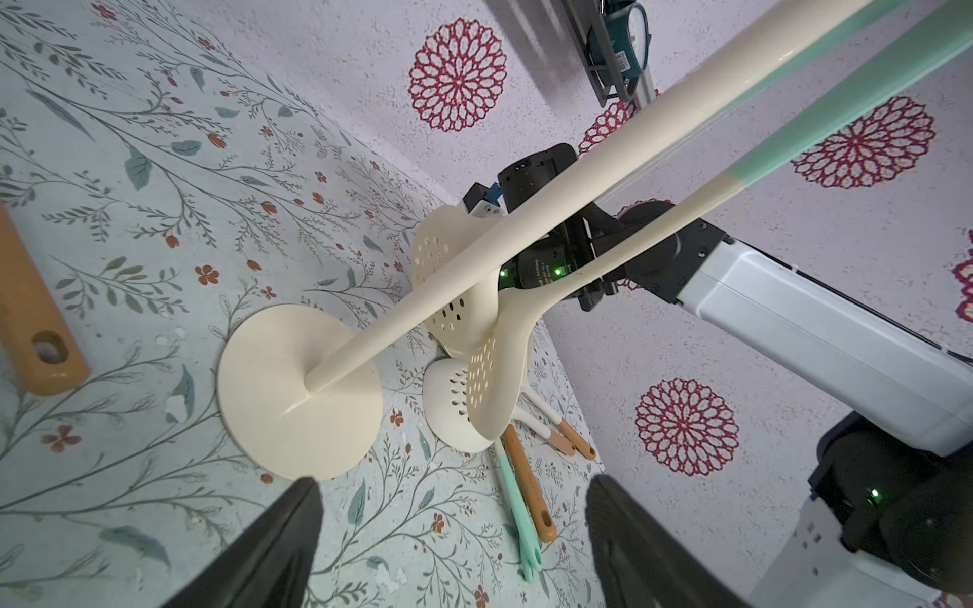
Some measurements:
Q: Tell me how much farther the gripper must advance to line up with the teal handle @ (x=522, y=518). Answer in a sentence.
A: For the fingertips to be even with the teal handle @ (x=522, y=518), the arm must advance 7.0 inches.
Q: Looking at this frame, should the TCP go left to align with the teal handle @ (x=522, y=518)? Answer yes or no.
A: No.
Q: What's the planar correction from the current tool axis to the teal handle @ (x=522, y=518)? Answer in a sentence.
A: The alignment correction needed for the teal handle @ (x=522, y=518) in the end effector's frame is 2.7 inches to the right and 11.5 inches down.
